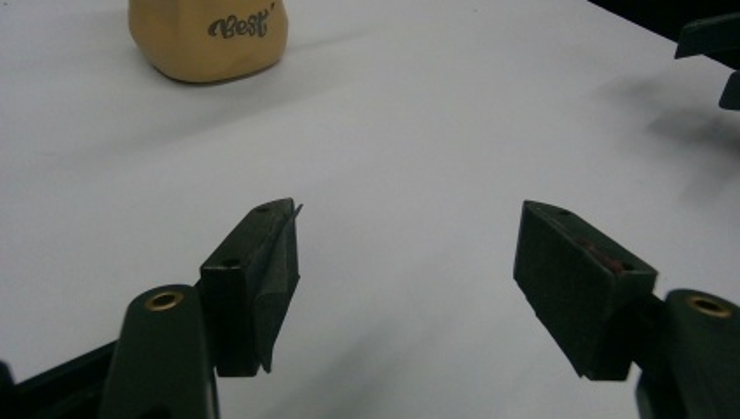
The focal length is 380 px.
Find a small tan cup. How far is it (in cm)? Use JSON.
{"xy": [208, 41], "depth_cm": 19.2}
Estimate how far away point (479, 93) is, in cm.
26.8
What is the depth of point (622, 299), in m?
0.07
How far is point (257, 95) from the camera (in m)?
0.22
